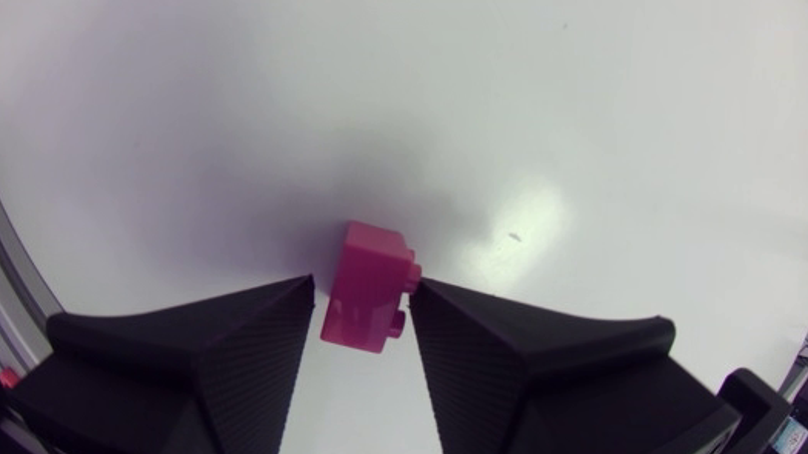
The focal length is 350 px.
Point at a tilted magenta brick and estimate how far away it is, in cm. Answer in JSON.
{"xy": [368, 290], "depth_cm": 9.6}
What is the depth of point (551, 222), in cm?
12.3
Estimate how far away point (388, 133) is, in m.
0.12
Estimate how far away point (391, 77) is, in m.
0.12
